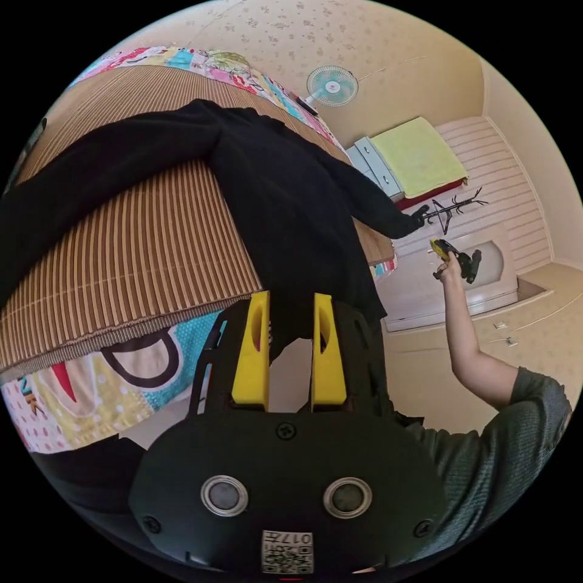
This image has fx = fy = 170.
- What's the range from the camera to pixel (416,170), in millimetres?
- approximately 1606 millimetres
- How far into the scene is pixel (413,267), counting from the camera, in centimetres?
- approximately 238.2 centimetres
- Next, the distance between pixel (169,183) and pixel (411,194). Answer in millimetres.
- approximately 2677 millimetres
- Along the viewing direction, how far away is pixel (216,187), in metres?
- approximately 0.236 metres
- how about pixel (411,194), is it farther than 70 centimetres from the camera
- yes
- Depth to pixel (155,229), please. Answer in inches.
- approximately 6.3 inches
